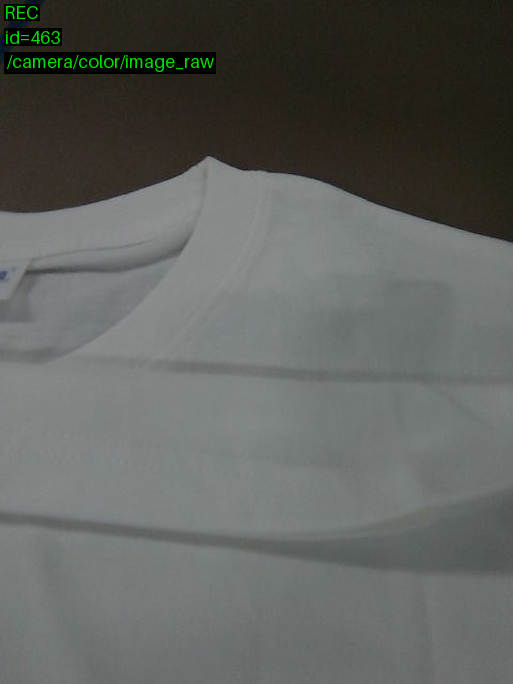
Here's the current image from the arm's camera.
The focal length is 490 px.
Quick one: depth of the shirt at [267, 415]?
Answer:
Somewhere near 159 millimetres.
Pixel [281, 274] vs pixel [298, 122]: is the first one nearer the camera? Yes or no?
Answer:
Yes
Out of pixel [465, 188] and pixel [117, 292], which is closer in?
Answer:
It looks like pixel [117, 292] is nearer.
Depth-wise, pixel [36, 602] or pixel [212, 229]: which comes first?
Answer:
Pixel [36, 602], I think.
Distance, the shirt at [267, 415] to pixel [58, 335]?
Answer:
Approximately 78 millimetres.
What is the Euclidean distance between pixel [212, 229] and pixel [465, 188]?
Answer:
The distance is about 108 millimetres.
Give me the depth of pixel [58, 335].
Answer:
Estimated at 172 millimetres.
